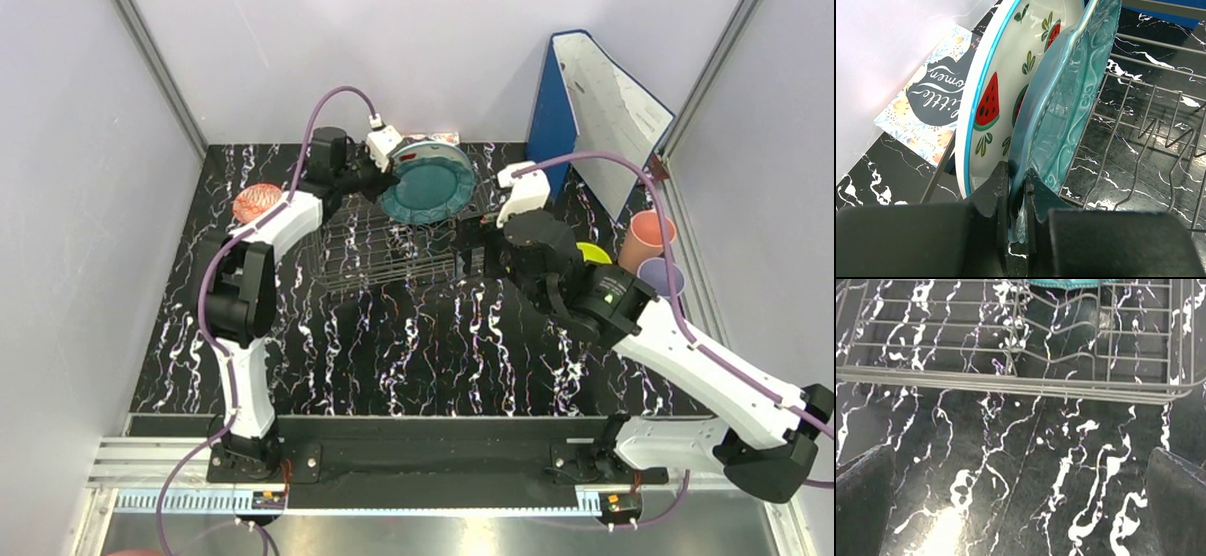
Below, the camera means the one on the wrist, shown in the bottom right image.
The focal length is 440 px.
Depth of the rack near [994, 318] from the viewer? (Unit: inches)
20.7 in
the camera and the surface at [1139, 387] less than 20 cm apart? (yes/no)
No
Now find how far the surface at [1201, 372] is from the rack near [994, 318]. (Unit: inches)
9.5 in
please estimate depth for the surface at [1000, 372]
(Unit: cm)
50.4 cm
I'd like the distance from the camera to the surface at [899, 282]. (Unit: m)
0.561 m
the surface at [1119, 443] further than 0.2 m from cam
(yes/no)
Yes
